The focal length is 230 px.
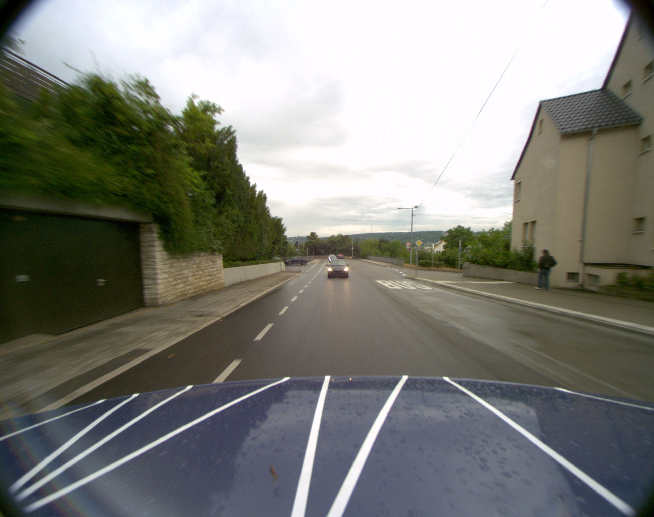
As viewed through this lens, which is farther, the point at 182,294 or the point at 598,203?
the point at 598,203

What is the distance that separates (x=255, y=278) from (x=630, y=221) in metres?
19.2

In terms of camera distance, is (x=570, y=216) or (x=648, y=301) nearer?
(x=648, y=301)

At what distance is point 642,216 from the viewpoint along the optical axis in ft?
29.7

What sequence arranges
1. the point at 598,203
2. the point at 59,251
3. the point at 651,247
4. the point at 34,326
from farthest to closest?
the point at 598,203 > the point at 651,247 > the point at 59,251 > the point at 34,326

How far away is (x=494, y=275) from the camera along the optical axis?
15.0 meters

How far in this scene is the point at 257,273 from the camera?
16803mm

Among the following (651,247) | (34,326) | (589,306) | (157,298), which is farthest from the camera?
(651,247)

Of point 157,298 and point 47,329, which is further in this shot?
point 157,298

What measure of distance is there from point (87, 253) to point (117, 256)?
0.76 metres

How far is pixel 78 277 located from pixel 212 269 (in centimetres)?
512

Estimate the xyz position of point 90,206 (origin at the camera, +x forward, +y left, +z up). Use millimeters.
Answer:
(4808, 4968, 1131)

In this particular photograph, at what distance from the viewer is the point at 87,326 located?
5.48 m

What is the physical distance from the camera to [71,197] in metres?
4.35

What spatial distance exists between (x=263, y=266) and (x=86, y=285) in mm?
13017

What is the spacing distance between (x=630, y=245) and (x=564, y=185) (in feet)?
11.4

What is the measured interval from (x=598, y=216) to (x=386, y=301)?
10338mm

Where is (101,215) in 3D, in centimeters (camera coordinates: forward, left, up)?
(526, 521, 103)

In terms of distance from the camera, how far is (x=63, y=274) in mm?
4948

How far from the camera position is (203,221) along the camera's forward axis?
33.1ft

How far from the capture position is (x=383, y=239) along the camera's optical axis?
7171cm

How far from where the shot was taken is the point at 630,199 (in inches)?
377

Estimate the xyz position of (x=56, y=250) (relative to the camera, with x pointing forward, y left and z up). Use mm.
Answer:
(4897, 5802, 221)
